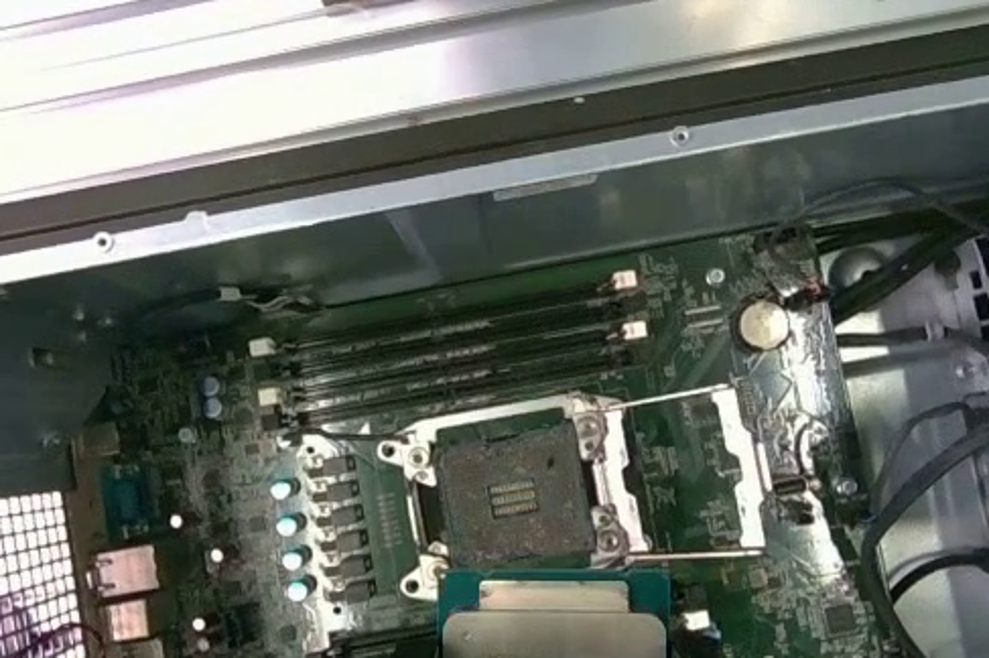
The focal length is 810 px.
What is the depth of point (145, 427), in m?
0.33
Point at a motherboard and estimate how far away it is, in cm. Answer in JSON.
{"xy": [636, 409], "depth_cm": 33.1}
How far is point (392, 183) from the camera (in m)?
0.19
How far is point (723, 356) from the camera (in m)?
0.33
